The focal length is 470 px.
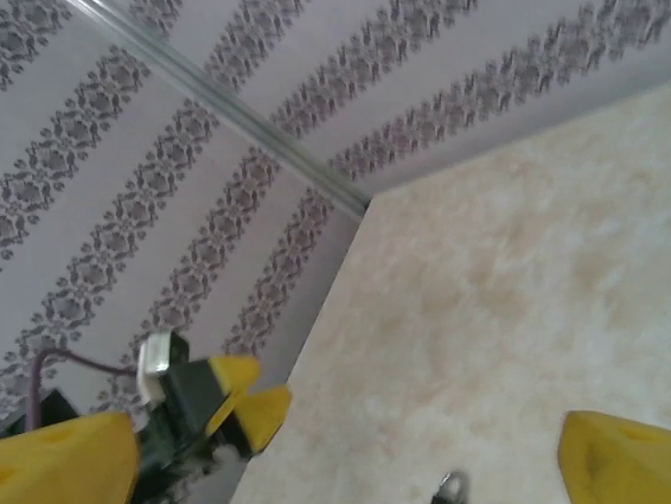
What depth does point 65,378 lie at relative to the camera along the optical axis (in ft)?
2.231

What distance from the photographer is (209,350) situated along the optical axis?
2.587ft

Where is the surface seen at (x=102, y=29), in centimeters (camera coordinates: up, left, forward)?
(36.1, 37.7, 76.0)

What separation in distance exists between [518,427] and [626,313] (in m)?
0.125

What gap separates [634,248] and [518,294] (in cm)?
11.3

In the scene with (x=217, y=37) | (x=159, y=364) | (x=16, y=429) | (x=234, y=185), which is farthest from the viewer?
(x=234, y=185)

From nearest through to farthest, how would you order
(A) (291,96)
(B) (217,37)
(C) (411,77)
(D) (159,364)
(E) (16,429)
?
(E) (16,429), (D) (159,364), (C) (411,77), (B) (217,37), (A) (291,96)

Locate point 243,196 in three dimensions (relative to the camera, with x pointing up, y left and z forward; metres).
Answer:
(0.101, 0.166, 0.851)

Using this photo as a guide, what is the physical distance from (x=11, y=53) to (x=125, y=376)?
508 millimetres

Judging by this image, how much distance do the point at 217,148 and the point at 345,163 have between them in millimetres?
232

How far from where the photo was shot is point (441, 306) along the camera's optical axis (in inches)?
21.56

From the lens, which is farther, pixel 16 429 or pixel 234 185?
pixel 234 185

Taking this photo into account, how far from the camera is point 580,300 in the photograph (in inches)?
15.64

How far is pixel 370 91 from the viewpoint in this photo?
68.2cm

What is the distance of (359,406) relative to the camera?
1.873 ft

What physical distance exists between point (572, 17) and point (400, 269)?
14.40 inches

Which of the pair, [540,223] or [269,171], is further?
[269,171]

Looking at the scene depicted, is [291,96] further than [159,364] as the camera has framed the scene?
Yes

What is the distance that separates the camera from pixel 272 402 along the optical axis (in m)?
0.458

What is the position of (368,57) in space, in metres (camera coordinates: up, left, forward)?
(0.262, -0.044, 0.629)

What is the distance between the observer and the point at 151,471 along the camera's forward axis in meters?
0.374

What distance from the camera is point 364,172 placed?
0.873 metres

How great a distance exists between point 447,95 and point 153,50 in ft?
1.637
